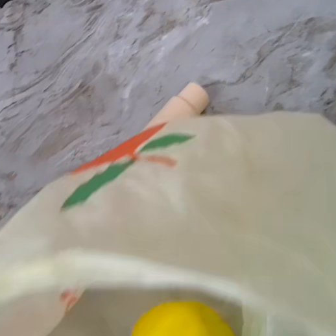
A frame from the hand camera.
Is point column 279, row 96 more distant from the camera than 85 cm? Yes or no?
no

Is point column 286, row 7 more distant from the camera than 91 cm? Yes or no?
no

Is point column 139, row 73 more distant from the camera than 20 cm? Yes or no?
yes

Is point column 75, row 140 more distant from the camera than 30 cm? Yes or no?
yes

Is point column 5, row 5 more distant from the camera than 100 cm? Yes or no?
no

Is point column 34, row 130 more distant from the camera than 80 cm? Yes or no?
no

